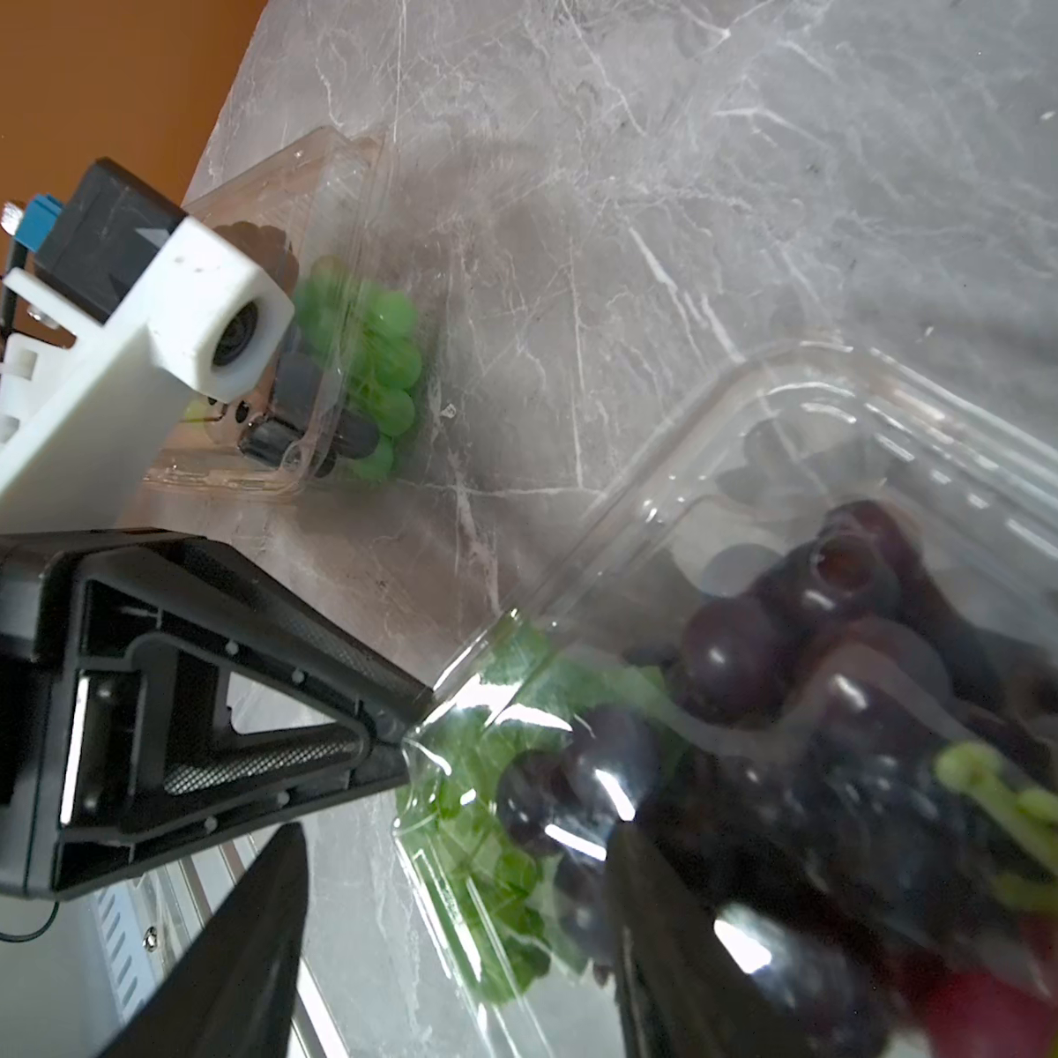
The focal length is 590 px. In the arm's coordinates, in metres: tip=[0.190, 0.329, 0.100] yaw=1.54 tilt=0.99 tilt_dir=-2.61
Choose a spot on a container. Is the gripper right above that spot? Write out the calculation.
Container: pixel (324, 416)
Spot straight below the gripper: (557, 832)
Offset right in the picture: about -0.087 m
Offset up in the picture: about 0.112 m
Picture right, in the arm's axes = (cos(yaw), sin(yaw)) = (cos(1.54), sin(1.54)) = (0.031, 1.000)
Picture up, in the arm's axes = (-sin(yaw), cos(yaw)) = (-1.000, 0.031)
Move = offset right * picture right + offset up * picture up = -0.087 * (0.031, 1.000) + 0.112 * (-1.000, 0.031) = (-0.115, -0.084) m
Goal = tip + move = (0.190, 0.329) + (-0.115, -0.084) = (0.075, 0.245) m
Length of the move = sqrt((-0.115)^2 + (-0.084)^2) = 0.142 m
Lined up (within 0.02 m)? 0.142 >= 0.02, so no
